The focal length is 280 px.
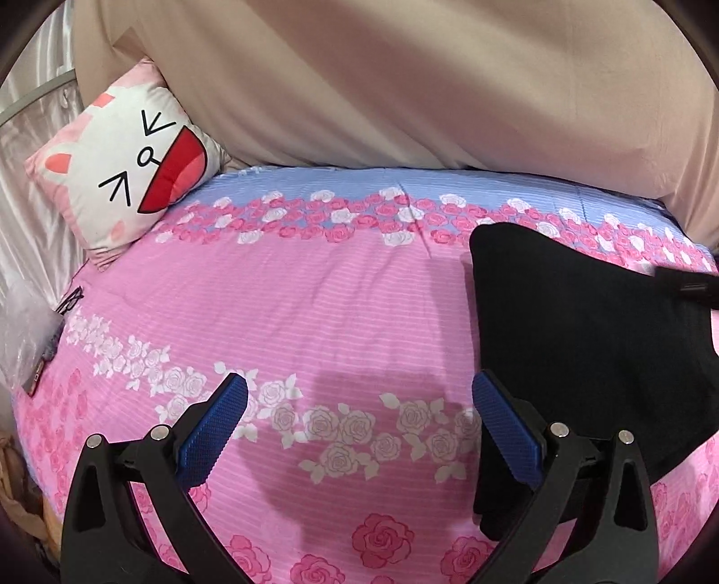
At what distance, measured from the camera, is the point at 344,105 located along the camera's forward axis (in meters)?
0.341

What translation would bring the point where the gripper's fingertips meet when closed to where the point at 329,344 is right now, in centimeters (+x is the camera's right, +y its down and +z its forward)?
(-2.2, 0.7, 8.8)

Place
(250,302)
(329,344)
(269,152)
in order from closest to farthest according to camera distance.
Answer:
(329,344) → (250,302) → (269,152)

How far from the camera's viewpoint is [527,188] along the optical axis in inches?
14.11

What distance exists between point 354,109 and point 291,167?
192 mm

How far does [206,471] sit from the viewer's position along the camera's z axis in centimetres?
6.5

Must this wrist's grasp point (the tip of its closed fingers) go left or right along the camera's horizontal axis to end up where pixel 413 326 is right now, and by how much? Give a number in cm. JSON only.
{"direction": "right", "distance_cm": 4.7}

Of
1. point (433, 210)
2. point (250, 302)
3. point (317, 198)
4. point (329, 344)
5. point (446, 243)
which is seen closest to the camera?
point (329, 344)

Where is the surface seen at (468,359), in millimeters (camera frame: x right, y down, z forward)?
(85, 51, 195)

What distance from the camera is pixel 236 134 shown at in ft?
1.406

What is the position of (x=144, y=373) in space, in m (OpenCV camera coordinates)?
(-0.212, 0.082, 0.206)

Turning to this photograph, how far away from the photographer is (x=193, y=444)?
0.205 feet

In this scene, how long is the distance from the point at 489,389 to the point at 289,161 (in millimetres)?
504

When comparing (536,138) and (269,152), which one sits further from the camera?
(269,152)

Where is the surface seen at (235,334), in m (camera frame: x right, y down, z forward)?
(-0.111, 0.039, 0.233)

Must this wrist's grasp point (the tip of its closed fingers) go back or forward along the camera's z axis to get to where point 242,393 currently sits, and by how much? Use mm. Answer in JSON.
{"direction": "back", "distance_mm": 27}

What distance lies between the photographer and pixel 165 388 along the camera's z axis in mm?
195

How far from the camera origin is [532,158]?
31.8 centimetres

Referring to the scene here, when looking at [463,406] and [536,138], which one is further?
[536,138]

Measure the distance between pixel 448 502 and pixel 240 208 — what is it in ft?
1.504

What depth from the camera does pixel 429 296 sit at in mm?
243

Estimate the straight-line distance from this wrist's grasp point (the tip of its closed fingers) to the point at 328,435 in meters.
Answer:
0.075

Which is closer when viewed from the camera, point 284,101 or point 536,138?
point 536,138

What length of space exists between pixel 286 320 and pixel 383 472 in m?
0.151

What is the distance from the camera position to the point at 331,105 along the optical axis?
1.130 feet

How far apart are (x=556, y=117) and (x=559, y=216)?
0.147m

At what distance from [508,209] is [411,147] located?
0.580 ft
